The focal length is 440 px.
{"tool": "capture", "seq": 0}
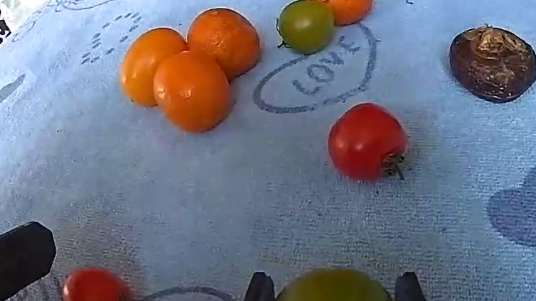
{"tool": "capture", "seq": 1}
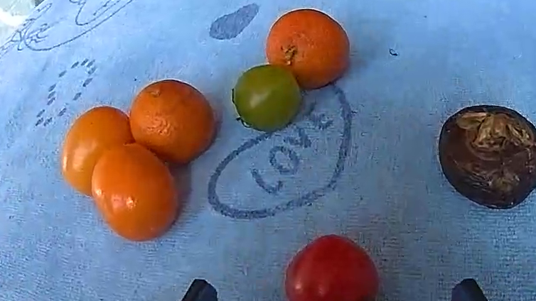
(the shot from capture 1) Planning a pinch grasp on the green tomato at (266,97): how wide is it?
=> 29 mm
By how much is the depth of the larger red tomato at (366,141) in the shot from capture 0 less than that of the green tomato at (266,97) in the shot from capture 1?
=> 27 mm
